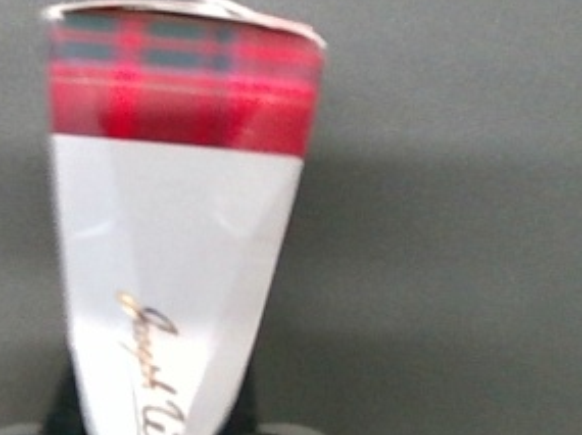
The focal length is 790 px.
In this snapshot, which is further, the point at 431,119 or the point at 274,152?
the point at 431,119

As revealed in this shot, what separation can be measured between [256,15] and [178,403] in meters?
0.126

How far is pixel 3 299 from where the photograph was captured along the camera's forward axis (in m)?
0.223

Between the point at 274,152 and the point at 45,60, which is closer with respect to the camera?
the point at 274,152

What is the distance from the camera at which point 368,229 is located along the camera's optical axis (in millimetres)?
228

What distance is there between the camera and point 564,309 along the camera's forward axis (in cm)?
23.9

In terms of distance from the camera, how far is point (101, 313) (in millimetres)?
114

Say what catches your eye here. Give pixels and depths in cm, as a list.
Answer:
- box [176,225]: 11.3 cm

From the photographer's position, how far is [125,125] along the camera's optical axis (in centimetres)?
11.0

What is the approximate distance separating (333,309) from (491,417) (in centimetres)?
5.7

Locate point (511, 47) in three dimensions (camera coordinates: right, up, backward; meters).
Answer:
(0.060, 0.047, -0.221)

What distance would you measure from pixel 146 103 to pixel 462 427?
0.170 metres

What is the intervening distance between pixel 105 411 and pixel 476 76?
14.7 centimetres

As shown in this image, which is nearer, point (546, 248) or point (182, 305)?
point (182, 305)

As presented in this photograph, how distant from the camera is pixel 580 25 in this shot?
222 mm

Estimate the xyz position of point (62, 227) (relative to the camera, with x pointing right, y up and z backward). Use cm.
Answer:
(-3.3, -0.1, -11.4)

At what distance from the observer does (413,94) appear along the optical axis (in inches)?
8.71

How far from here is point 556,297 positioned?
238 mm
